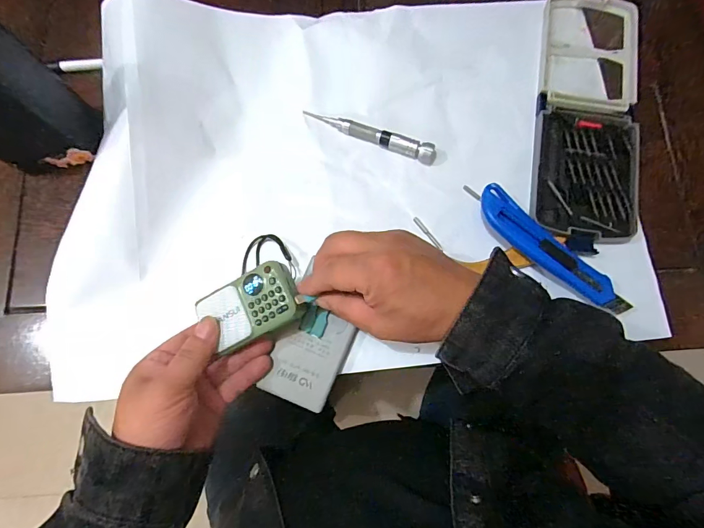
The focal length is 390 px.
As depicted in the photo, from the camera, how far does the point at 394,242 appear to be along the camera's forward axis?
11.65 inches

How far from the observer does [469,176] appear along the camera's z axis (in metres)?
0.41

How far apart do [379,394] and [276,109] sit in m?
0.82

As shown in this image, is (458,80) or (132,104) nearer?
(132,104)

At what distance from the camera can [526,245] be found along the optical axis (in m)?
0.36

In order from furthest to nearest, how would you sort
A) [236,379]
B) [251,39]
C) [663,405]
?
[251,39] > [236,379] > [663,405]

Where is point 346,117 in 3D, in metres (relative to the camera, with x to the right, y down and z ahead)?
(-0.006, -0.157, 0.423)

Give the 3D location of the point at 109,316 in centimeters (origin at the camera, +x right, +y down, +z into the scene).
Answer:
(-23.8, 5.2, 39.0)

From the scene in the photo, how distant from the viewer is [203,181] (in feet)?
1.36

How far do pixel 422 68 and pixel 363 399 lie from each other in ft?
2.77

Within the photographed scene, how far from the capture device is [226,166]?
422 mm

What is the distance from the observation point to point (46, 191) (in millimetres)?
433

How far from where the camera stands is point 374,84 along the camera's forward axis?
1.435 ft

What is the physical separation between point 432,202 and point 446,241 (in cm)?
4.5

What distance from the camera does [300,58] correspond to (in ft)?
1.45

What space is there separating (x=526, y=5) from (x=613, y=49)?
112 millimetres

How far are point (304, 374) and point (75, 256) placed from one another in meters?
0.25

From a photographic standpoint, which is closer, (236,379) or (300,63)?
(236,379)

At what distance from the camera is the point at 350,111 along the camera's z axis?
436 millimetres

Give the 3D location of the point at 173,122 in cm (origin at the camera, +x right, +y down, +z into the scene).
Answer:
(-17.9, -14.3, 40.3)

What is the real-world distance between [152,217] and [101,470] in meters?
0.23

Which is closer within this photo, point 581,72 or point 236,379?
point 236,379

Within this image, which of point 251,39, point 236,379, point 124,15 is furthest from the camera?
point 251,39
